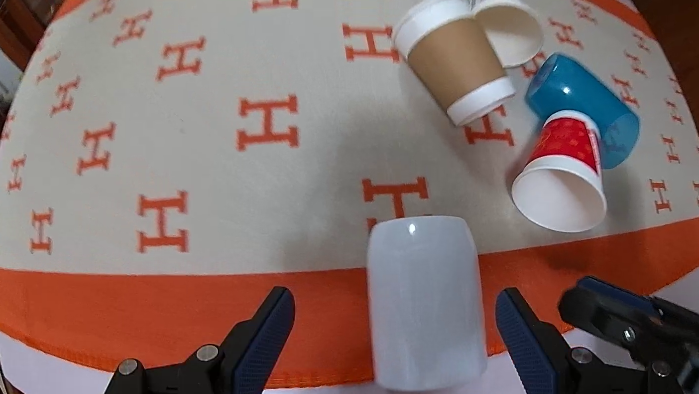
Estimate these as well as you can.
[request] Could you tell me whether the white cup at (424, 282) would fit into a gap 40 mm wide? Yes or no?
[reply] no
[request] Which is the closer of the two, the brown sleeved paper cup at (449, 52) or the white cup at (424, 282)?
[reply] Should be the white cup.
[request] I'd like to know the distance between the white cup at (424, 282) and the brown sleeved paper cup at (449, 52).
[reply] Straight line: 5.8 in.
